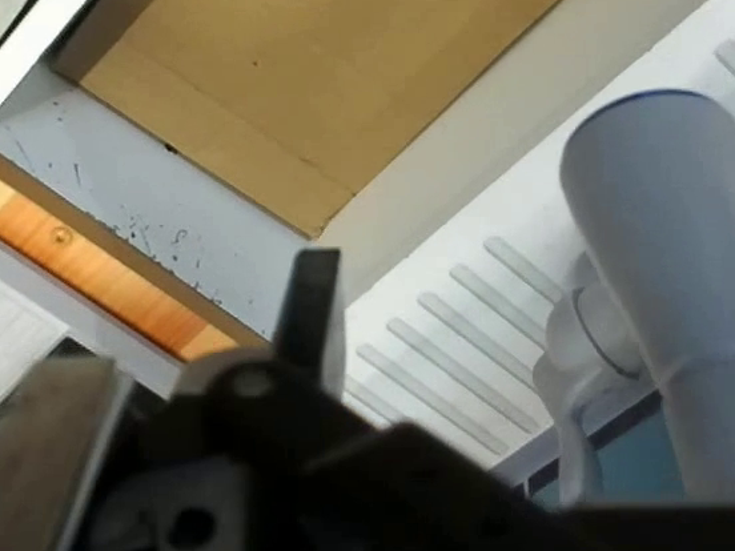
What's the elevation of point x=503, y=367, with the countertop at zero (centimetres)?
0 centimeters

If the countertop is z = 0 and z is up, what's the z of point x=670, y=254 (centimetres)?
6 centimeters

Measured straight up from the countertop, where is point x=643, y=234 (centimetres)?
5 centimeters

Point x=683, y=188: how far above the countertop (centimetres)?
4 centimeters

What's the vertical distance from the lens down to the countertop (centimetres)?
30 centimeters

